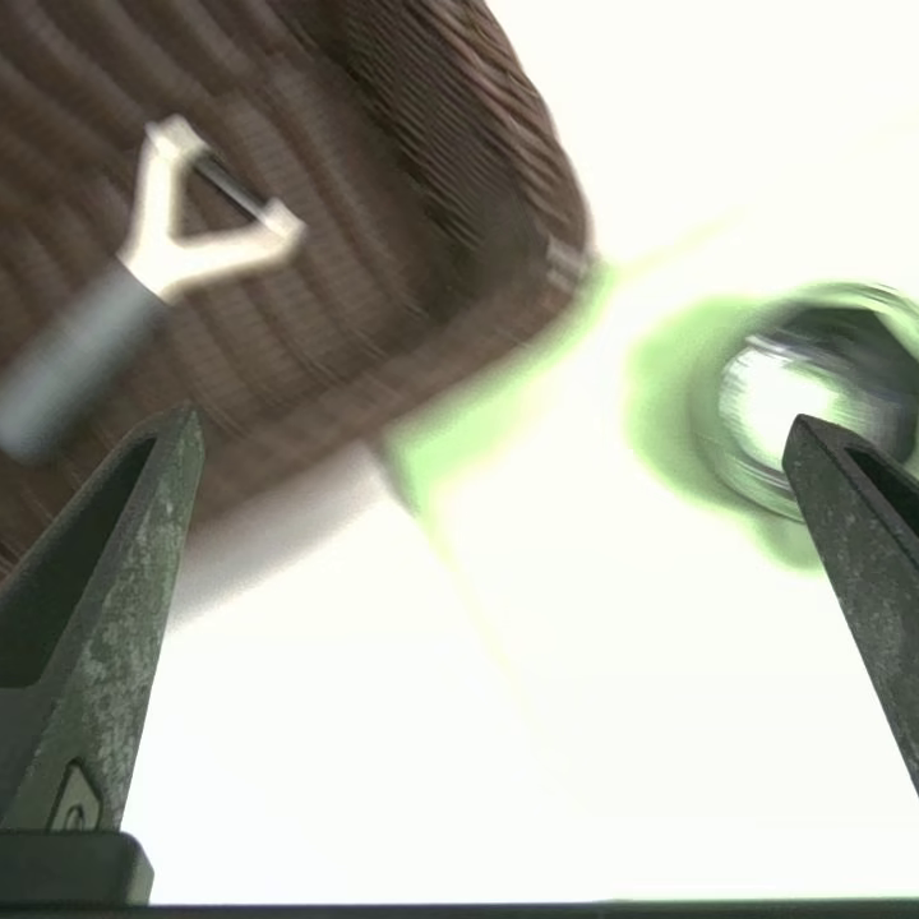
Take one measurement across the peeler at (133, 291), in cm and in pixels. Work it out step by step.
True span ≈ 14.4 cm
Edge pixels: (0, 447), (233, 176)
Span in pixels = √((233 − 0)² + (447 − 176)²) = 357 px
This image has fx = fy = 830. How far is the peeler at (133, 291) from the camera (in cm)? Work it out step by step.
Depth = focal length × true span ÷ span in pixels = 830 × 14.4 ÷ 357 = 33.5 cm
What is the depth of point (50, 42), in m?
0.293
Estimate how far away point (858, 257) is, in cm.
30.0
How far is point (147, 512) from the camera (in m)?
0.096
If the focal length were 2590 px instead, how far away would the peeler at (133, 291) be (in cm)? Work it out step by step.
Depth = focal length × true span ÷ span in pixels = 2590 × 14.4 ÷ 357 = 104.5 cm
